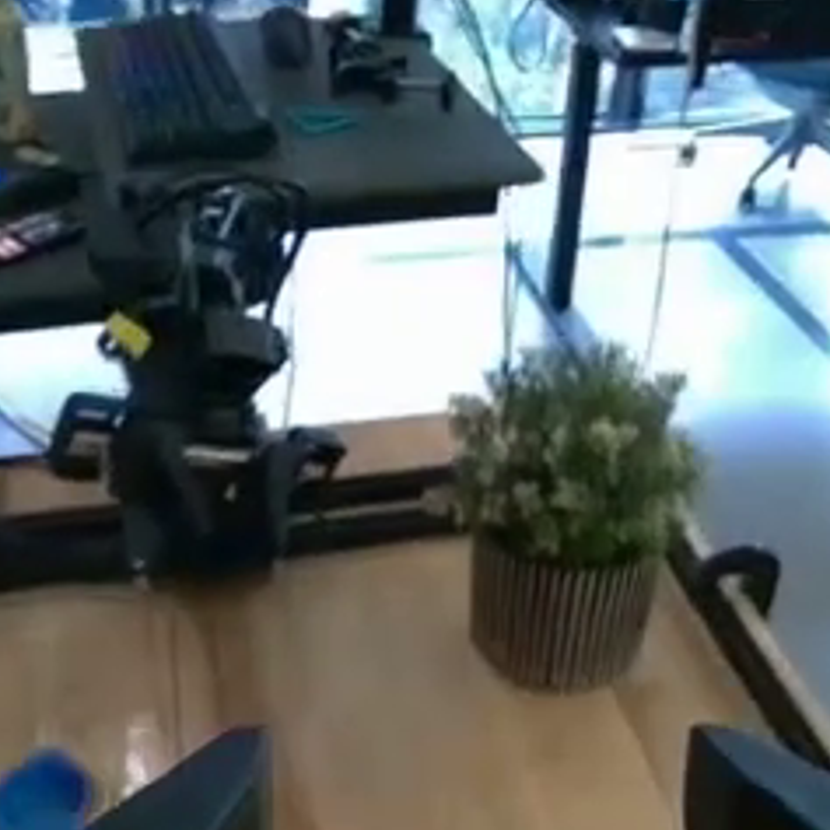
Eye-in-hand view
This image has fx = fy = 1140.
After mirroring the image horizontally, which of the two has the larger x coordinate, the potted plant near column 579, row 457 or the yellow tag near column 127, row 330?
the yellow tag
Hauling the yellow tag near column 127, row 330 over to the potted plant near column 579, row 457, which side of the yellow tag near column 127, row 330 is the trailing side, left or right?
left
